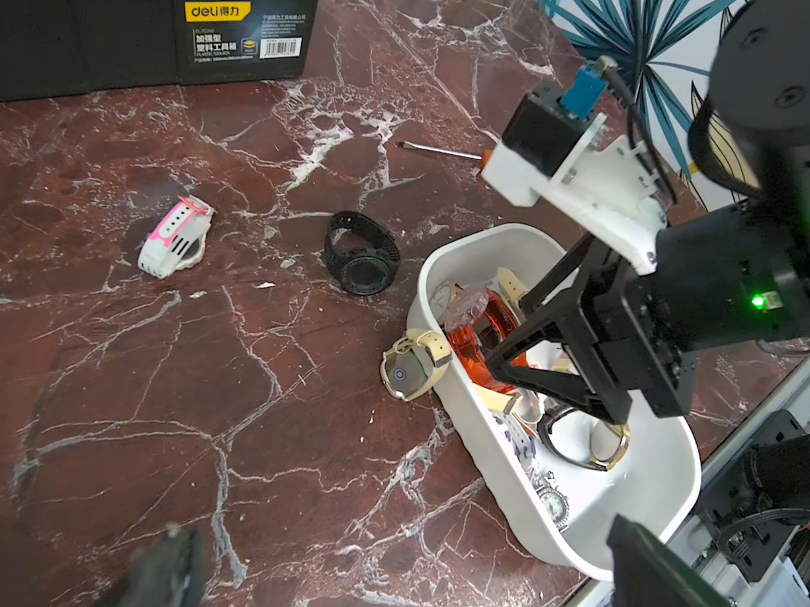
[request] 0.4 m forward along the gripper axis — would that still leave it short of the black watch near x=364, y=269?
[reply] No
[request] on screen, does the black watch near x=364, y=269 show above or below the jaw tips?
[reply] Above
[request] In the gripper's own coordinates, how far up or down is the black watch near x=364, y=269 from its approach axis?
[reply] Down: 0.059 m
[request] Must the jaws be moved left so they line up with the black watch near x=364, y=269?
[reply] Yes
